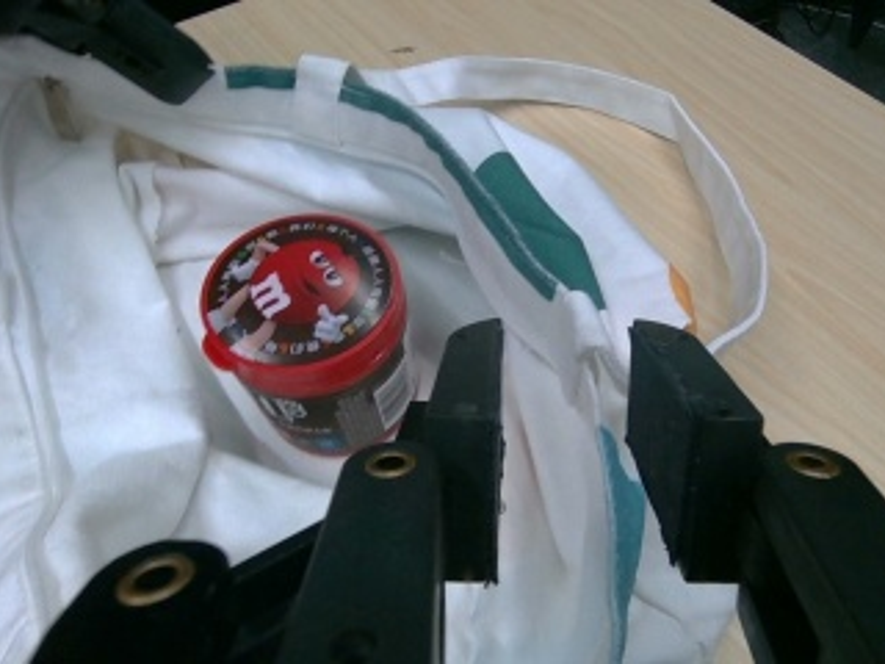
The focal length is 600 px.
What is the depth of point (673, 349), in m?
0.093
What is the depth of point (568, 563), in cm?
19.2
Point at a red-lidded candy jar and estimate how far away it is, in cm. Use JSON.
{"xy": [308, 333], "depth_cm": 18.5}
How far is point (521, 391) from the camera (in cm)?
21.5
